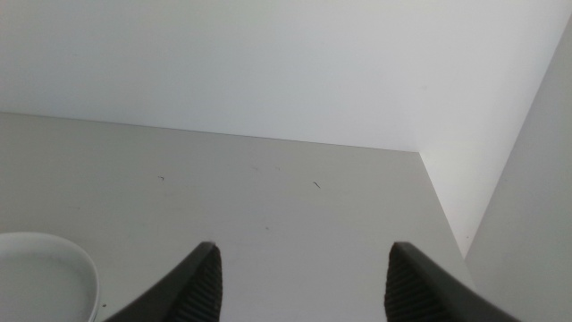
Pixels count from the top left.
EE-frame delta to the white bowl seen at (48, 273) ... 23.7 cm to the left, then 16.7 cm down, then 22.9 cm forward
